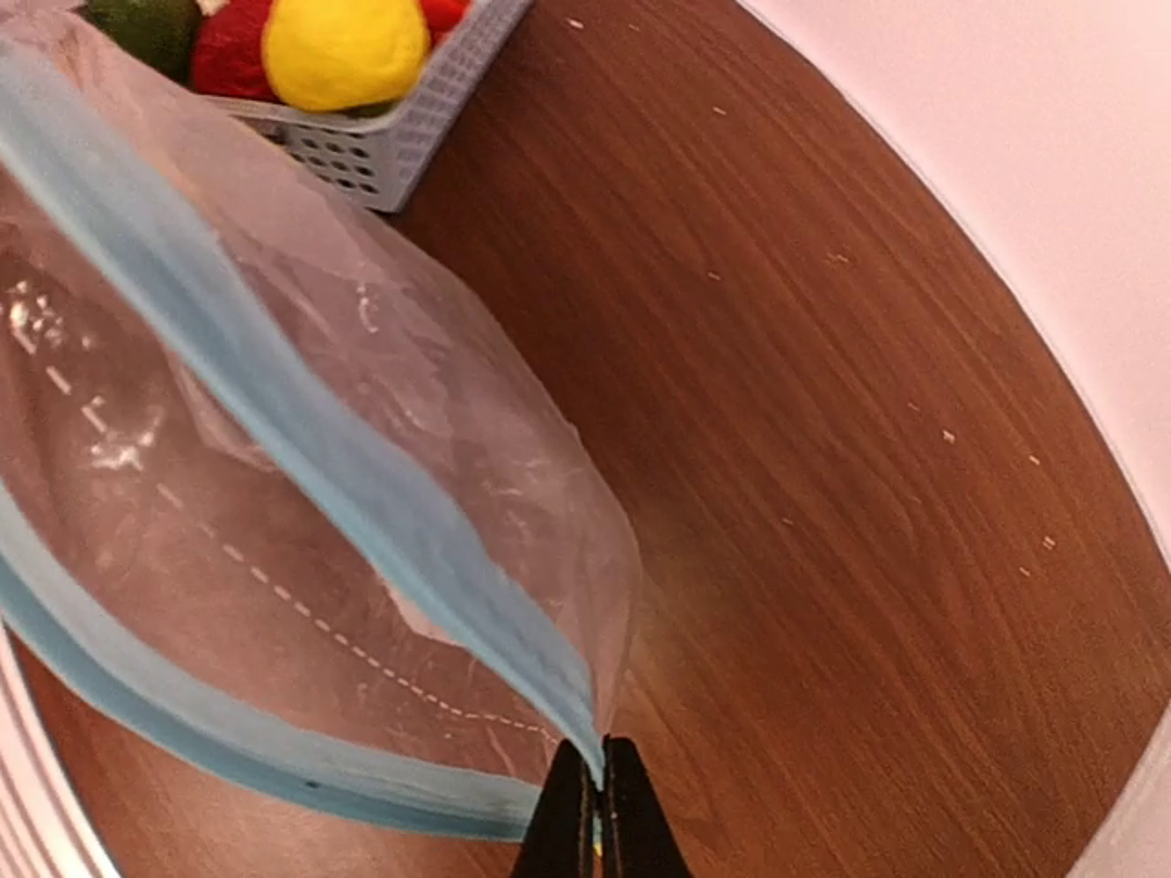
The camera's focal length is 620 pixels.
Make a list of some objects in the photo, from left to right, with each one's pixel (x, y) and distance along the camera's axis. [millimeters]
1. red fruit: [227, 46], 234 mm
2. yellow fruit: [319, 55], 208 mm
3. gray plastic basket: [379, 161], 285 mm

